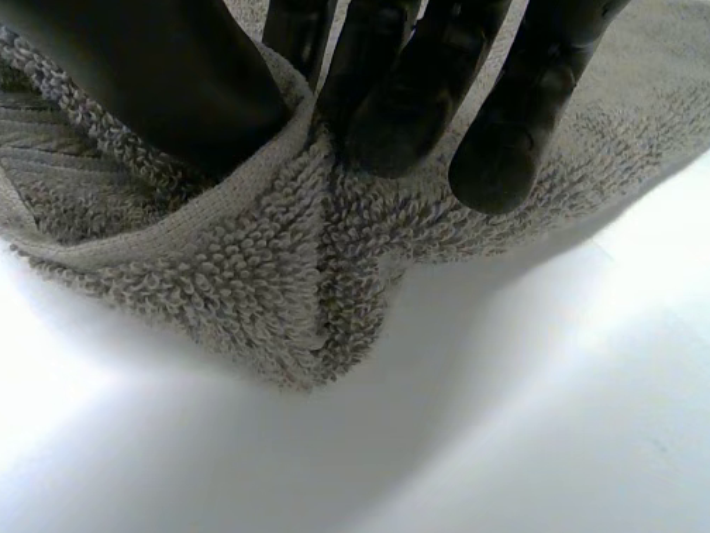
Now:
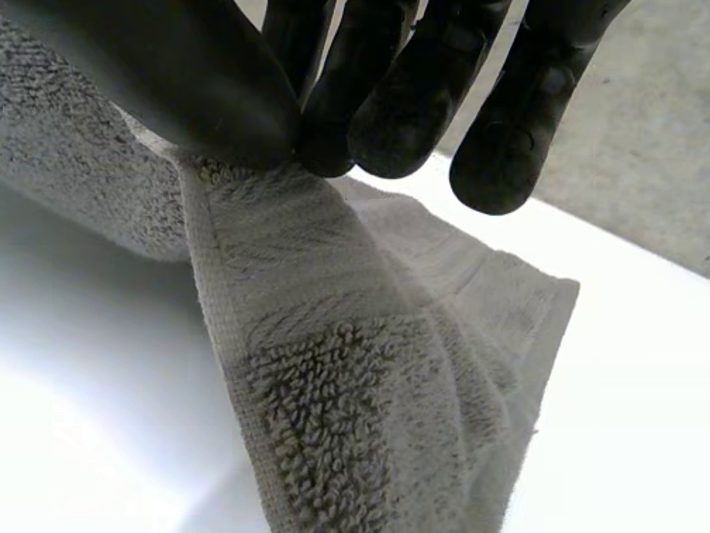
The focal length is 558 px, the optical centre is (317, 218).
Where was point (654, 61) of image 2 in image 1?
out of view
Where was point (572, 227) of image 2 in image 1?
out of view
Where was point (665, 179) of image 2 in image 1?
out of view
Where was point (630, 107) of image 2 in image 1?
out of view
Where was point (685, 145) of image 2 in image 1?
out of view
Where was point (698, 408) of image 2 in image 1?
out of view
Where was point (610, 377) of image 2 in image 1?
out of view
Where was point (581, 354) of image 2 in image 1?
out of view
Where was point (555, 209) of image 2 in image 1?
out of view
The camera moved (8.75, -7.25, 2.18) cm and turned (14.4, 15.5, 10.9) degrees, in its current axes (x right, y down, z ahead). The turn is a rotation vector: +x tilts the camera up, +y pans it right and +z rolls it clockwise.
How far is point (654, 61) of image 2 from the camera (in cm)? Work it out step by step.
Same point in image 1: out of view, so can't triangulate
Estimated depth ≈ 52.3 cm
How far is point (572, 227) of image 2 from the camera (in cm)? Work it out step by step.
Same point in image 1: out of view, so can't triangulate
Estimated depth ≈ 56.7 cm
